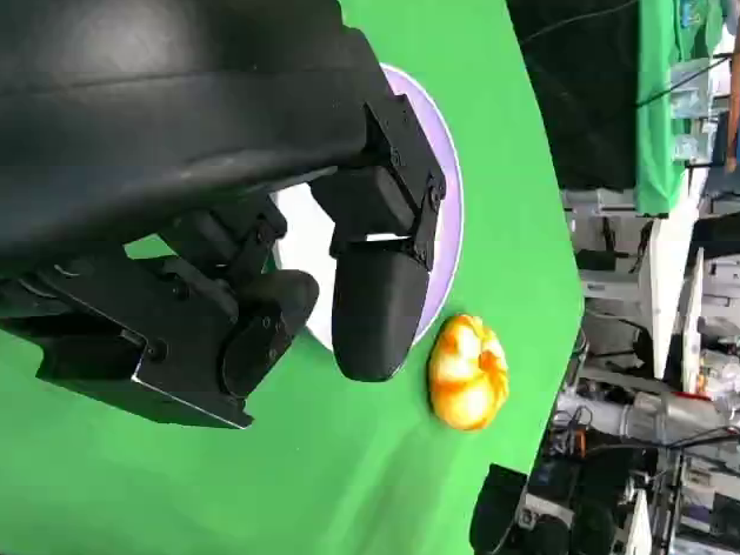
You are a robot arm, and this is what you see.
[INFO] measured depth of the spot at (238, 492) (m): 0.26
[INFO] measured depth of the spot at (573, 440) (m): 2.37
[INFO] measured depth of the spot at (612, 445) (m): 2.24
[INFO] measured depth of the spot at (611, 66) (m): 0.76
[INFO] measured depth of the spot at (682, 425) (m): 2.13
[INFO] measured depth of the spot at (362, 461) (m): 0.35
